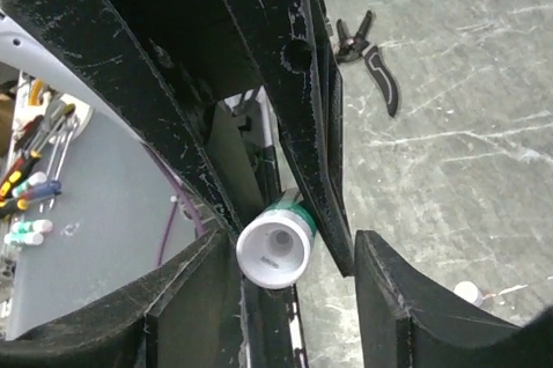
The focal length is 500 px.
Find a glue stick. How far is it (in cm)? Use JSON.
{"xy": [275, 241], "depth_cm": 13.7}
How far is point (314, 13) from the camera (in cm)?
14.4
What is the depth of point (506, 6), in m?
0.540
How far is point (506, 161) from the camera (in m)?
0.472
